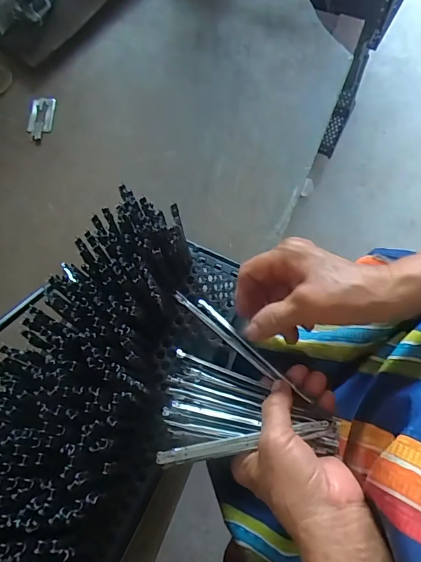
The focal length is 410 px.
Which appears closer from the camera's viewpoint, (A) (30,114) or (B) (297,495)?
(B) (297,495)

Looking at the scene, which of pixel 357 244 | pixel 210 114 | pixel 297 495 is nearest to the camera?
pixel 297 495

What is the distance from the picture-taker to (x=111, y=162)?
1.724ft

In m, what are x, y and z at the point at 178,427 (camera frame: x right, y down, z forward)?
(-0.026, 0.115, 0.325)

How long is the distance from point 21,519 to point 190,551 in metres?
0.723

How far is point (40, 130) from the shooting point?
0.538 m

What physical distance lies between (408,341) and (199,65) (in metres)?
0.454

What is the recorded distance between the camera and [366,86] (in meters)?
1.212

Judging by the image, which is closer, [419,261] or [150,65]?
[419,261]

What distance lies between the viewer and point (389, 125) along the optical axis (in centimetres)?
119.1

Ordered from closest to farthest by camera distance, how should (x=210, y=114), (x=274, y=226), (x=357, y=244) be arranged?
1. (x=274, y=226)
2. (x=210, y=114)
3. (x=357, y=244)

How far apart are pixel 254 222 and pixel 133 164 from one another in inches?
6.88

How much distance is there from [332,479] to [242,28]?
23.27 inches

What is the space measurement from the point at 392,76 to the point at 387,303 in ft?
4.048

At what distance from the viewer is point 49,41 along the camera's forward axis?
1.896 ft

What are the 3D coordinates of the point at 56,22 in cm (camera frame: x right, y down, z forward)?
(-22.1, -37.2, 59.3)

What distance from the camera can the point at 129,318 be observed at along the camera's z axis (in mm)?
300

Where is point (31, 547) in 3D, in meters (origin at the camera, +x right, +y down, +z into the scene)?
(-0.109, 0.163, 0.252)

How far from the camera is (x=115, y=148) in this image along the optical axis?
53.2cm

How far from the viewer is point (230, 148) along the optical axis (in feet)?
1.714

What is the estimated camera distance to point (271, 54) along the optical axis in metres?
0.584

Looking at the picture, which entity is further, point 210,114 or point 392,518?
point 210,114

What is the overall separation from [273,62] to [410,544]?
57.4 centimetres
